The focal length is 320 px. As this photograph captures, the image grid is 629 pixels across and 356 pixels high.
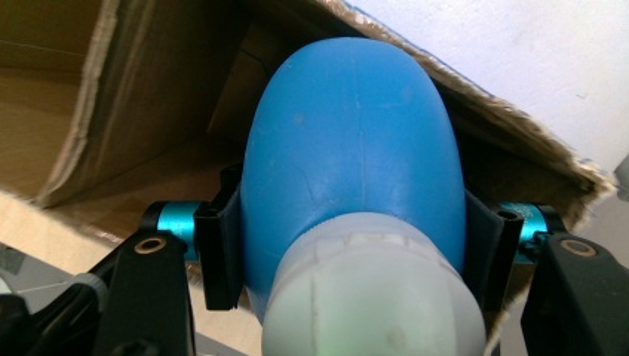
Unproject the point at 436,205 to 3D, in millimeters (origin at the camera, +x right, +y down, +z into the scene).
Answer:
(31, 7, 83)

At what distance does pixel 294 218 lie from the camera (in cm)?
8.0

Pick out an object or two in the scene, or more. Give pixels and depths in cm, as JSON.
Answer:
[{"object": "blue bottle", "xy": [356, 149], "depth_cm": 8.0}]

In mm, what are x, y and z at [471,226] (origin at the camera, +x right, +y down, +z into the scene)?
(44, 13, 90)

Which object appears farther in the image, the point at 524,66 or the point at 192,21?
the point at 524,66

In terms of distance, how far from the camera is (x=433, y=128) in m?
0.086

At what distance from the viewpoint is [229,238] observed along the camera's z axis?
0.084 meters

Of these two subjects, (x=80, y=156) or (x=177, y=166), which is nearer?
(x=80, y=156)

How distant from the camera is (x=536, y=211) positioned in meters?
0.085

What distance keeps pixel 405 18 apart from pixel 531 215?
0.194m

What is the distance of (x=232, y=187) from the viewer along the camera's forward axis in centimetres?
9.6

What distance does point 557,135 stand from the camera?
0.250 m

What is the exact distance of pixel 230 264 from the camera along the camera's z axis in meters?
0.085

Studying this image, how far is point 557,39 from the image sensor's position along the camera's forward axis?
23.1 centimetres

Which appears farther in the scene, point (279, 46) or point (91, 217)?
point (279, 46)

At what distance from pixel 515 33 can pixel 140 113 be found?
251mm

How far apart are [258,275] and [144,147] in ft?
0.321

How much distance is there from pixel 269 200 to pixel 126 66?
0.068 meters
